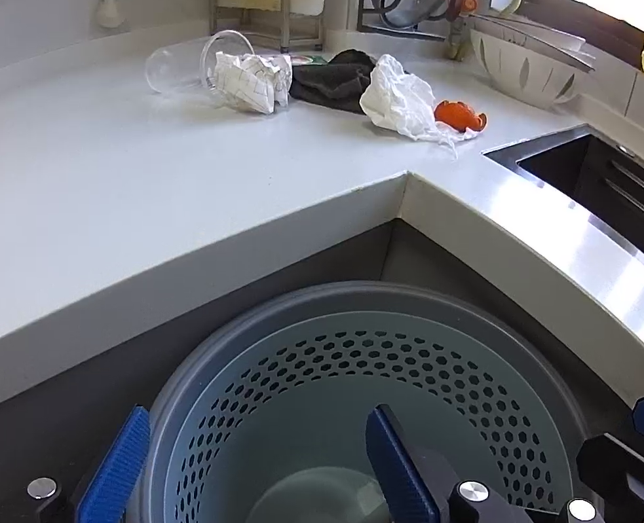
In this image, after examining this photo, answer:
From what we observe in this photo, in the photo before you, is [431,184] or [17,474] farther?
[431,184]

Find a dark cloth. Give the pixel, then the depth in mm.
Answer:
[335,83], 333 mm

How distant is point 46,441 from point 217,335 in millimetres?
118

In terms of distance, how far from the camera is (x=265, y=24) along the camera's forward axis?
2.003 ft

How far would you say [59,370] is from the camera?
0.491 ft

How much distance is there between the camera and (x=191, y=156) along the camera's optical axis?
24.6cm

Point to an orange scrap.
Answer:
[456,114]

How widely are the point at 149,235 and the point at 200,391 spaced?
0.092 m

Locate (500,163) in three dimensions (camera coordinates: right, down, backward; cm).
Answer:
(14.7, -8.2, -30.0)

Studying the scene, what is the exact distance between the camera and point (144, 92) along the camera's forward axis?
364 mm

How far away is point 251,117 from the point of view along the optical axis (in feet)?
1.015

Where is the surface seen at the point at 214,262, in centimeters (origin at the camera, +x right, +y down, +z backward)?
(-5.1, 0.0, -18.6)

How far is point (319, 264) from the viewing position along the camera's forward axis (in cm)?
25.7

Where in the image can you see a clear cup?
(178, 63)

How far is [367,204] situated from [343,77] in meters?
0.155

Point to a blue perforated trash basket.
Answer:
(488, 386)

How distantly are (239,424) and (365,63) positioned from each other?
323 mm

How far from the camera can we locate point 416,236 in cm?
29.7

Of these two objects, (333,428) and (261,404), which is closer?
(261,404)

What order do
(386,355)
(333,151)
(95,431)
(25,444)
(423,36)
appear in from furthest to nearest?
(423,36) → (386,355) → (333,151) → (95,431) → (25,444)

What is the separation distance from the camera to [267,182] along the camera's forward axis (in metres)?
0.225

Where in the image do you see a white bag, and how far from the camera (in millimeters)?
[399,97], 286 millimeters
